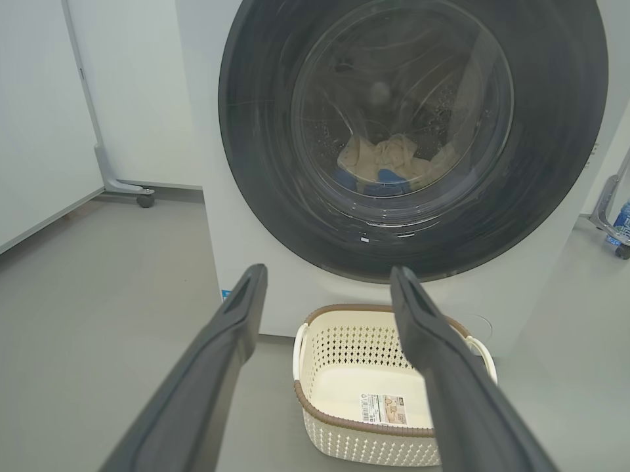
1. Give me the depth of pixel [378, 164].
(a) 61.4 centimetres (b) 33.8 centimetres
a
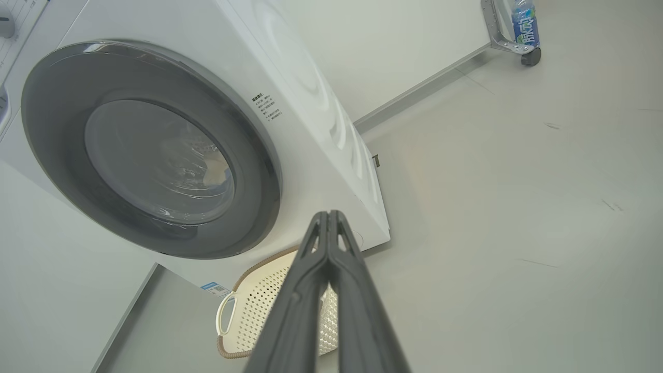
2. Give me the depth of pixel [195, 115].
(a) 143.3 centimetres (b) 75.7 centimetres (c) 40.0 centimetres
c
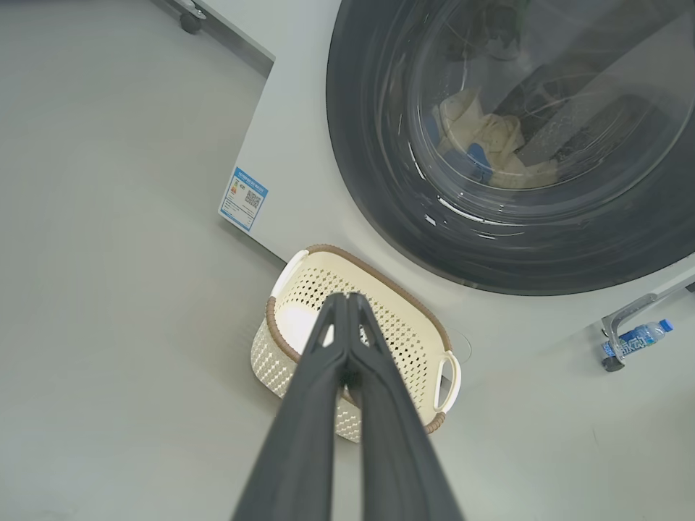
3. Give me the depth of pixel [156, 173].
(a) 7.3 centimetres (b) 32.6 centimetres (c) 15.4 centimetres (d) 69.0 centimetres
d
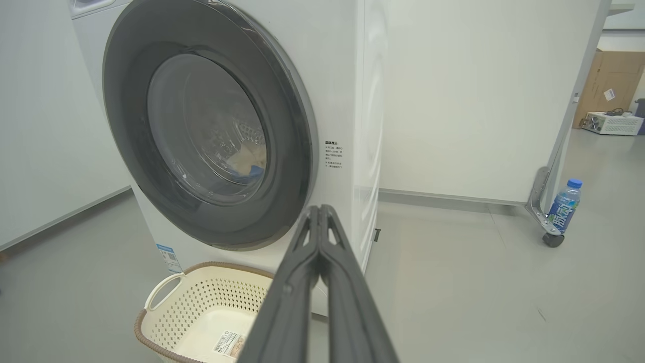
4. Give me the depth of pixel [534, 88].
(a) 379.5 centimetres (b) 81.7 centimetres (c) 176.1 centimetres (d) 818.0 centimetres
b
